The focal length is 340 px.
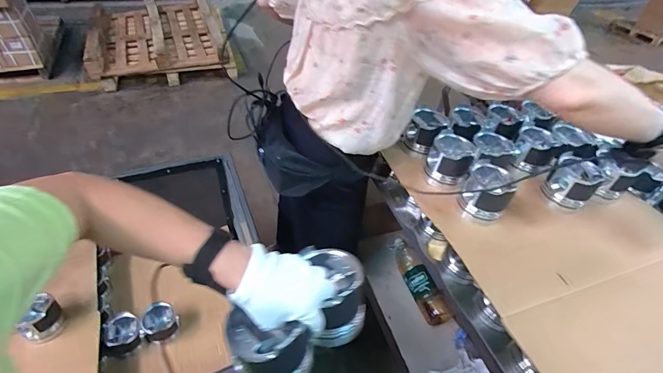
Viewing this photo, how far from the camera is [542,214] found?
2.648 ft

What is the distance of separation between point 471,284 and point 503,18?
539 millimetres

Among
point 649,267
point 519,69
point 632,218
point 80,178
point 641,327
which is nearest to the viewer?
point 80,178

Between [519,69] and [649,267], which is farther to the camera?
[649,267]

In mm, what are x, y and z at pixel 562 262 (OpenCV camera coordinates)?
(467, 153, 696)

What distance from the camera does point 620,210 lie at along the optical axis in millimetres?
835

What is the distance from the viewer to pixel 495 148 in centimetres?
83.7

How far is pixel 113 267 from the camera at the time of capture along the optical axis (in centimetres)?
123.4

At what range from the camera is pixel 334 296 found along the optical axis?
445mm

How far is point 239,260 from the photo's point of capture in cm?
39.0

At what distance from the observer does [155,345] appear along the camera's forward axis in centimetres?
105.2

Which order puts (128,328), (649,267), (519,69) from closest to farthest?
(519,69), (649,267), (128,328)

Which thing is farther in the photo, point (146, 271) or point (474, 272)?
point (146, 271)

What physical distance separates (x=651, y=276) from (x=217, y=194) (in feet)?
3.963

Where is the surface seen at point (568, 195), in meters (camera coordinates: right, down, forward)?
(0.544, 0.020, 0.791)

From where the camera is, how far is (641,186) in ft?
3.162

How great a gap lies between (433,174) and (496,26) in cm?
39.9

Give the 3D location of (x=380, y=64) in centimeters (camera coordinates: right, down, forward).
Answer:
(9.0, -22.3, 62.9)

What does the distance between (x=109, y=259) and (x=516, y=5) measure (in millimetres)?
1390

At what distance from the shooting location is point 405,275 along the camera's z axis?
3.962 feet

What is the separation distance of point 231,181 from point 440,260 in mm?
773

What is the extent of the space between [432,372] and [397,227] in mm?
534

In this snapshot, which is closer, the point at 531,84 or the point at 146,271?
the point at 531,84
